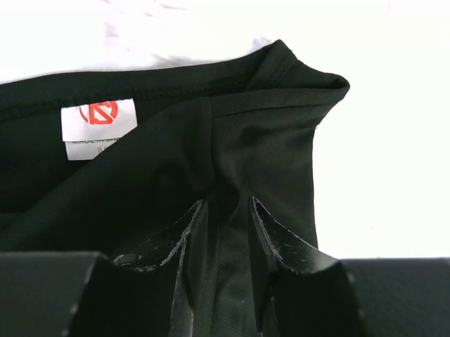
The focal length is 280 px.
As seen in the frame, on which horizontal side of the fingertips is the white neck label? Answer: left
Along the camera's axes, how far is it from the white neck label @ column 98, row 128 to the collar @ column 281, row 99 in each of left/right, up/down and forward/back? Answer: right by 8.9 cm / up by 2.0 cm / forward by 2.7 cm
